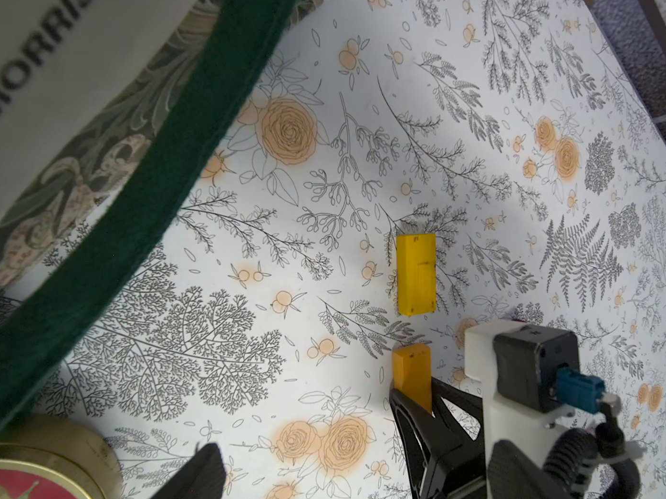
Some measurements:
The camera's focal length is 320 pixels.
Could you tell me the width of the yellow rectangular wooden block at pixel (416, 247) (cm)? 3.1 cm
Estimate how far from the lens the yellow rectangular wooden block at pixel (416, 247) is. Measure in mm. 248 mm
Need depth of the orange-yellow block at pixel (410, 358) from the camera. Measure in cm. 25.3 cm
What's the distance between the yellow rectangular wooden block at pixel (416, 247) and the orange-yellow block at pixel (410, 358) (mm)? 81 mm
